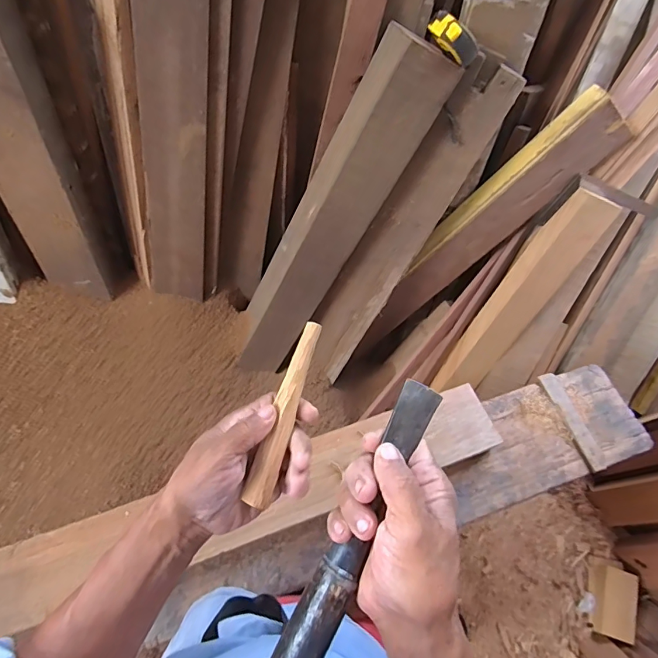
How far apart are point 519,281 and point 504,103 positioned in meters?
0.406

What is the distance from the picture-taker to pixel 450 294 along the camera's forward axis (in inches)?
45.09

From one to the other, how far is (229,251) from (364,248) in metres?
0.290

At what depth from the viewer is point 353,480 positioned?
307 millimetres

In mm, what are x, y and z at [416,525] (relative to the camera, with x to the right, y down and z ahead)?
(54, 121, 270)

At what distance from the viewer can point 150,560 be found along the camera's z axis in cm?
35.5

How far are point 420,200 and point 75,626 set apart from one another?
795 mm

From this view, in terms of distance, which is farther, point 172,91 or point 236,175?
point 236,175

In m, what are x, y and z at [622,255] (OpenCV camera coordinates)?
(0.706, -0.177, 1.051)

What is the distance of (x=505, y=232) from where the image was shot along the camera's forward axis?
97.2cm

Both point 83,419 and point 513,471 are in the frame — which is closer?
point 513,471

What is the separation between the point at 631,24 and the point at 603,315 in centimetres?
62.9

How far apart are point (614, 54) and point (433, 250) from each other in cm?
50.3

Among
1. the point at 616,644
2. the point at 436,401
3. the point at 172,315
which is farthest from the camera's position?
the point at 616,644

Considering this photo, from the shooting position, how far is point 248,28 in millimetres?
657

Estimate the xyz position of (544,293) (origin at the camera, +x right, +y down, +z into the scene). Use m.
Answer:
(0.507, -0.084, 1.024)

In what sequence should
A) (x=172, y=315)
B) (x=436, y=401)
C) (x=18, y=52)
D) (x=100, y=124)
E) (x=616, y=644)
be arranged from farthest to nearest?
(x=616, y=644) > (x=172, y=315) > (x=100, y=124) > (x=18, y=52) > (x=436, y=401)

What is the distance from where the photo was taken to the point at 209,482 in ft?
1.114

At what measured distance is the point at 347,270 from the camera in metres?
0.964

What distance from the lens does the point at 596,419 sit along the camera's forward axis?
841 millimetres

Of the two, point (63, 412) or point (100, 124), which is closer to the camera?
point (100, 124)

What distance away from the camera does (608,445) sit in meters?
0.816

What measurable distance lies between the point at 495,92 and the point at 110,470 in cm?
107.7
